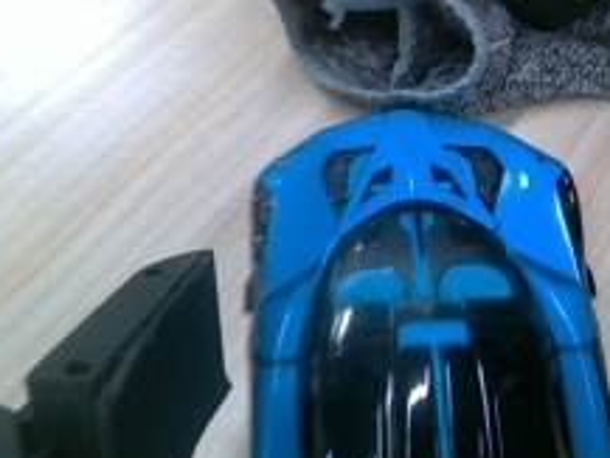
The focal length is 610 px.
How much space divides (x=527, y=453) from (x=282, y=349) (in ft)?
0.125

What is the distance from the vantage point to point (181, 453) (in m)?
0.080

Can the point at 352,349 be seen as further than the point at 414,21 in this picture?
No

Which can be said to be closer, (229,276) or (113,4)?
(229,276)

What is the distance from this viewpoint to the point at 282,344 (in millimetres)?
93

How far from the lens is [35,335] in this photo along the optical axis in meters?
0.145

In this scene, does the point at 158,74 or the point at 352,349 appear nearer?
the point at 352,349

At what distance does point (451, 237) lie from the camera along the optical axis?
0.308 feet

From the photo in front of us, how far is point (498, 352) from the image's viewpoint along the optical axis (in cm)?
8.1

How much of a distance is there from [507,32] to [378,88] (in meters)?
0.036

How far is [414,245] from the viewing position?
9.4 centimetres

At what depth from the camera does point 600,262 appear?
0.139m

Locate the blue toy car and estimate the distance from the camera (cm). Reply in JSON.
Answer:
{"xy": [425, 375], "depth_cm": 7.9}

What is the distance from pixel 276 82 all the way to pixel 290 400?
0.350 feet

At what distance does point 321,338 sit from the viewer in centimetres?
8.9

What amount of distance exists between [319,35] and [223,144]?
0.123 ft

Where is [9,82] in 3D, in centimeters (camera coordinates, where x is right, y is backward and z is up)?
(-8.0, -18.1, 4.0)

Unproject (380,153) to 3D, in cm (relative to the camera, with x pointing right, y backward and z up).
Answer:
(1.4, -11.0, 1.4)
